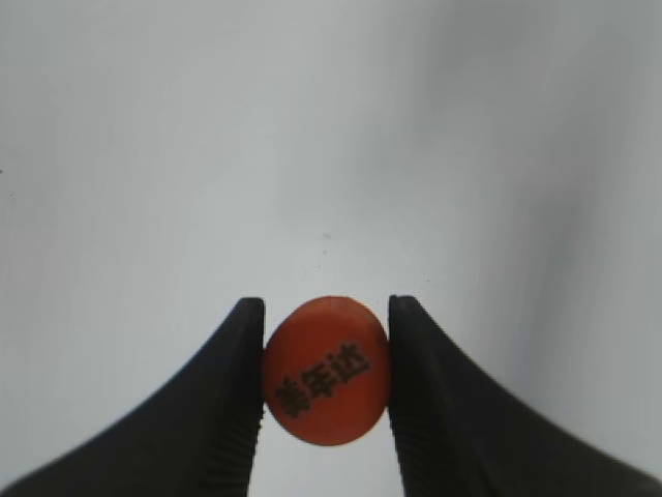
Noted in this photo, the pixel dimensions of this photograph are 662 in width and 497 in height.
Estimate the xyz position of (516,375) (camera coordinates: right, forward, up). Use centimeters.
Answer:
(9.0, 25.2, -7.1)

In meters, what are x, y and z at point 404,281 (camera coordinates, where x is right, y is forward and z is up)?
(0.036, 0.254, -0.025)

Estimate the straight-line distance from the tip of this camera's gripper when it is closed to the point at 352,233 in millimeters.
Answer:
140

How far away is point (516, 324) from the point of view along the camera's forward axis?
0.248 metres

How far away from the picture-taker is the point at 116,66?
0.274m

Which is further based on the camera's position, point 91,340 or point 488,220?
point 91,340

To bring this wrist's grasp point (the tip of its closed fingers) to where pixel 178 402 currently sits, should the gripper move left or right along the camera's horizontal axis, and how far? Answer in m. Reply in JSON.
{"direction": "left", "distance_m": 0.022}

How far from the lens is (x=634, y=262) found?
0.770 ft

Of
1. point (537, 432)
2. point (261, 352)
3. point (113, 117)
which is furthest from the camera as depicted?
point (113, 117)

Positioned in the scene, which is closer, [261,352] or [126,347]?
[261,352]

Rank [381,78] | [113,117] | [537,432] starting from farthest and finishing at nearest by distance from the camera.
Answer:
[113,117], [381,78], [537,432]

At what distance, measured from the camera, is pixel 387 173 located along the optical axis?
0.250 m

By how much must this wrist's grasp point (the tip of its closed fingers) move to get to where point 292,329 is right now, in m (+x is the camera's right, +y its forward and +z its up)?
(-0.008, -0.013, 0.004)

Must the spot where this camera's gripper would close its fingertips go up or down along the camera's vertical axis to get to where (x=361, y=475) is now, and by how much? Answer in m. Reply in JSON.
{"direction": "down", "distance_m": 0.104}

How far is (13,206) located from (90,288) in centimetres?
6.5

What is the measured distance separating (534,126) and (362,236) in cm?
9.5

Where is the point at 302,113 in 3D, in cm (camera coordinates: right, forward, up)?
(-1.6, 25.5, 5.9)

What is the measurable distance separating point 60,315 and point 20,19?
166 millimetres

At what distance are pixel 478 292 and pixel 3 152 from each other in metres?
0.273

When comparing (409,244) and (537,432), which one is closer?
(537,432)

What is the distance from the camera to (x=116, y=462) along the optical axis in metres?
0.061

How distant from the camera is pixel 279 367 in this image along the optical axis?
106 millimetres

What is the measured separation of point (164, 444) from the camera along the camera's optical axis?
6.6cm

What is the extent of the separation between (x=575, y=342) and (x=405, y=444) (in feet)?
0.587

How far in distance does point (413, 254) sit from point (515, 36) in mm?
110

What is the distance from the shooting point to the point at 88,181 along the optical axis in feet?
0.929

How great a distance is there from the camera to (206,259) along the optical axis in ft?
0.902
